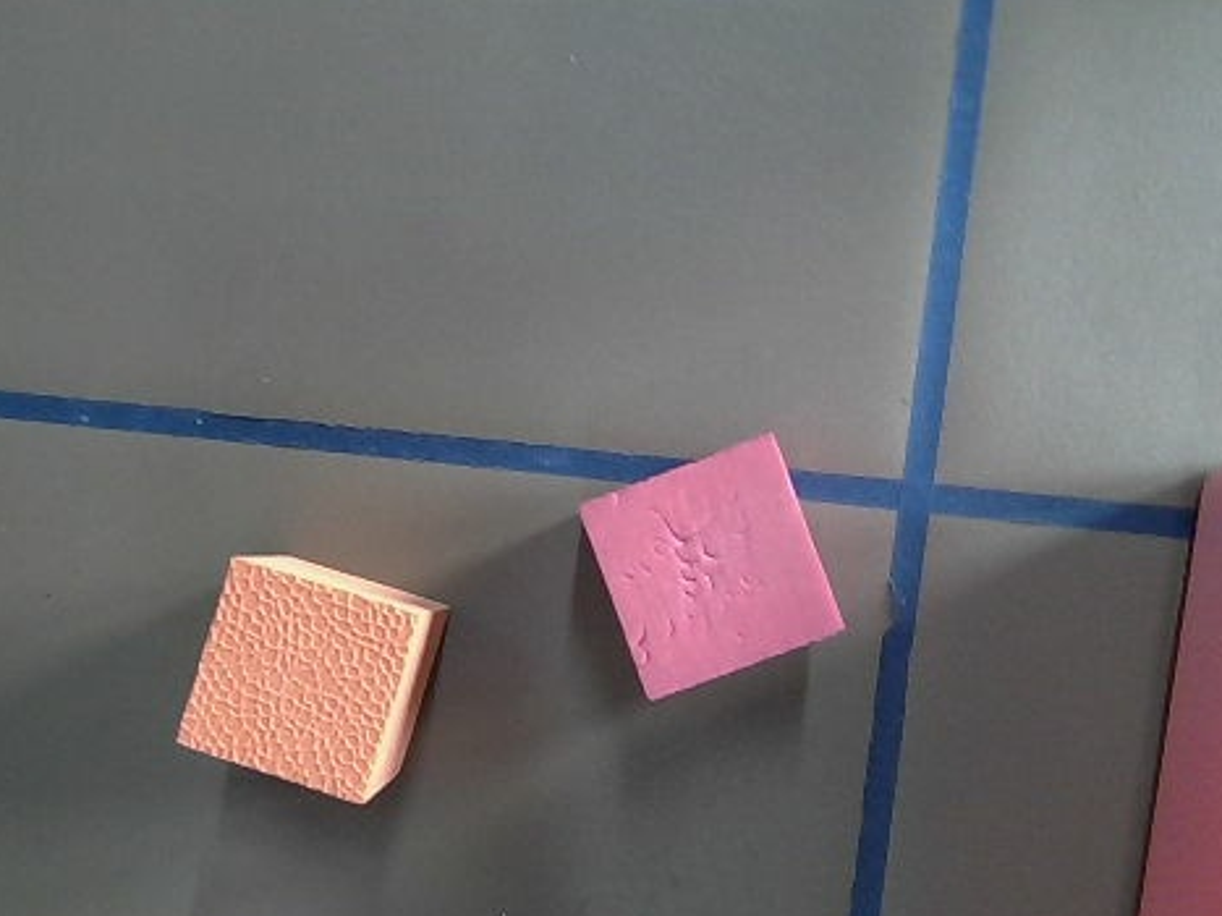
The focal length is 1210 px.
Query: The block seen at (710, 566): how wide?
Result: About 59 mm.
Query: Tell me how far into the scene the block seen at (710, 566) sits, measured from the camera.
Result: About 348 mm.
